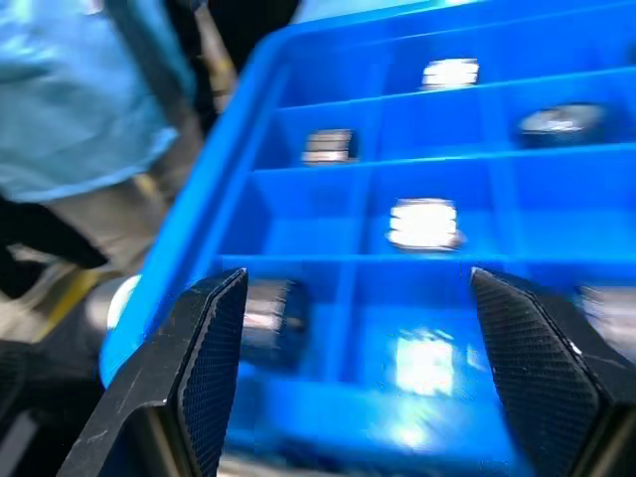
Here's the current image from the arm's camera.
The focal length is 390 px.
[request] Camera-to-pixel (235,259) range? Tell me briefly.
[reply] 14.5 cm.
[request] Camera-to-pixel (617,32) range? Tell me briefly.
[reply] 17.8 cm.
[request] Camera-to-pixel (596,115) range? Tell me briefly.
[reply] 15.4 cm.
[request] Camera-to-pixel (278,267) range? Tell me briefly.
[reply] 14.5 cm.
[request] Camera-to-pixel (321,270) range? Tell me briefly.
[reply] 14.2 cm.
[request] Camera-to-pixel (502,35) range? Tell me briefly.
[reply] 19.2 cm.
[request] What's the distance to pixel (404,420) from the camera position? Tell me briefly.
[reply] Around 8.8 cm.
